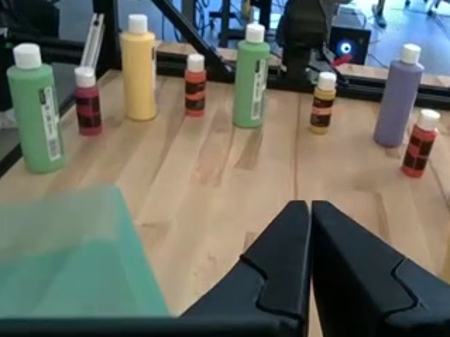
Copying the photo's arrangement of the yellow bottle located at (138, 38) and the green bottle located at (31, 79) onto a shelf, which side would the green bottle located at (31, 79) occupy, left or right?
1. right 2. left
2. left
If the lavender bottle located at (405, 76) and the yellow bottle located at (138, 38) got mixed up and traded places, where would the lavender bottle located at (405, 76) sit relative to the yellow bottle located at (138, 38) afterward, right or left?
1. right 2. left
2. left
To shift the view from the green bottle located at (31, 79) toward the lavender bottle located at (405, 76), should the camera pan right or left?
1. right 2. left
1. right
